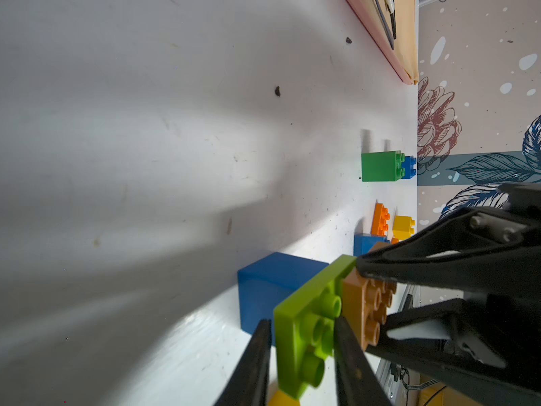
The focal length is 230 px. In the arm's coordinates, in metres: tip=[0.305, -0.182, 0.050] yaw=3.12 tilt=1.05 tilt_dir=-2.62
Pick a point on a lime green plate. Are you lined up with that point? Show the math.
Lime green plate: pixel (309, 317)
Spot straight below the gripper: (299, 327)
Gap right in the image ≈ -0.005 m (measured in the arm's xy plane; from this camera angle, the point appears right of the landing spot)
Gap up in the image ≈ 0.008 m
Image right, in the arm's axes = (cos(yaw), sin(yaw)) = (cos(3.12), sin(3.12)) = (-1.000, 0.022)
Image up, in the arm's axes = (-sin(yaw), cos(yaw)) = (-0.022, -1.000)
Move = gap right * image right + gap up * image up = -0.005 * (-1.000, 0.022) + 0.008 * (-0.022, -1.000) = (0.005, -0.008) m
New position = tip + move = (0.305, -0.182) + (0.005, -0.008) = (0.310, -0.190) m
Length of the move = sqrt(0.005^2 + (-0.008)^2) = 0.009 m
Lined up (within 0.02 m)? 0.009 < 0.02, so yes
